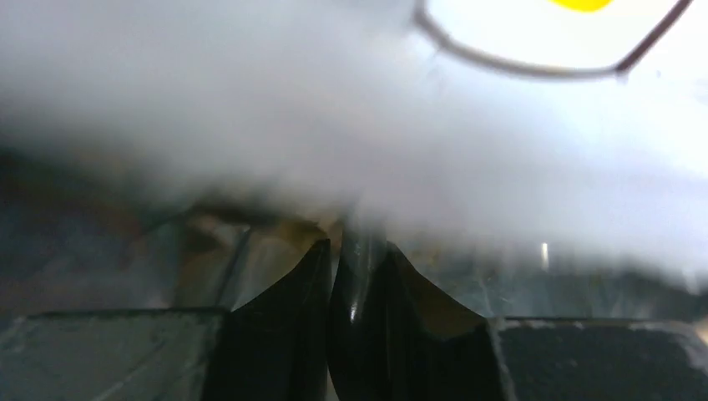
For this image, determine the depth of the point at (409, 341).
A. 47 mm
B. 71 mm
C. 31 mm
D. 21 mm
B.
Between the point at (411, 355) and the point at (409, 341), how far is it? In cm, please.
0.3 cm
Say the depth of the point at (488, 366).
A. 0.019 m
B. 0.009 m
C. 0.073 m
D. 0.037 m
D.
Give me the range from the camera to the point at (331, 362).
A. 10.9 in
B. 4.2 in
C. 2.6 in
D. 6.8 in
B.
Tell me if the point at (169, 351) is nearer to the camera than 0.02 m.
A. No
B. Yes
A.
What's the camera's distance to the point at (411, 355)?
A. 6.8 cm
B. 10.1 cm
A.
